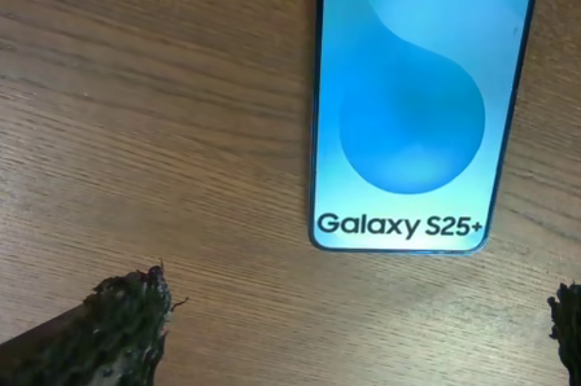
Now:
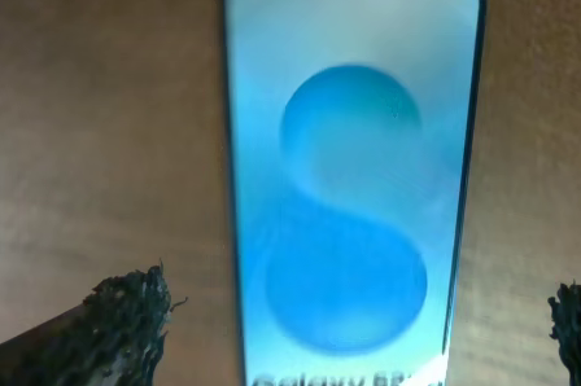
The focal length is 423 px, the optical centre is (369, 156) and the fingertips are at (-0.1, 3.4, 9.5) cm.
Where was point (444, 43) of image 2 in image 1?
out of view
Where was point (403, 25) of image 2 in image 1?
out of view
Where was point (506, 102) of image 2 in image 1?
out of view
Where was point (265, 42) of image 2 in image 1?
out of view
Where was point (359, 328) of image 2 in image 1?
[418, 171]
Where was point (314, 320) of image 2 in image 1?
[379, 161]
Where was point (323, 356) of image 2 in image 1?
[384, 197]
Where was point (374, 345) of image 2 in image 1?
[430, 189]
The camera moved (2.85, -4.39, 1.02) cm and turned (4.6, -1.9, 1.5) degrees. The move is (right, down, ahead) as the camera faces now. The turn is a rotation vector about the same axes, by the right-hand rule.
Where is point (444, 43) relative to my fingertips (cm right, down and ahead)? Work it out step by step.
Same point in image 1: out of view, so can't triangulate
Depth ~ 12.8 cm
Right of the camera = (x - centre x) * depth / focal length = (444 - 369) * 12.8 / 423 = 2.3 cm
Down from the camera = (y - centre y) * depth / focal length = (43 - 156) * 12.8 / 423 = -3.4 cm
Offset = (right, down, depth) - fingertips = (2.3, -3.4, 12.8) - (-0.1, 3.4, 9.5) = (2.4, -6.8, 3.3) cm
Is that point where the fingertips would close? no
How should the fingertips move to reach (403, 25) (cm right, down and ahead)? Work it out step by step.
Same point in image 1: out of view, so can't triangulate
Depth ~ 12.6 cm
Right of the camera = (x - centre x) * depth / focal length = (403 - 369) * 12.6 / 423 = 1.0 cm
Down from the camera = (y - centre y) * depth / focal length = (25 - 156) * 12.6 / 423 = -3.9 cm
Offset = (right, down, depth) - fingertips = (1.0, -3.9, 12.6) - (-0.1, 3.4, 9.5) = (1.1, -7.3, 3.1) cm
Is that point where the fingertips would close? no
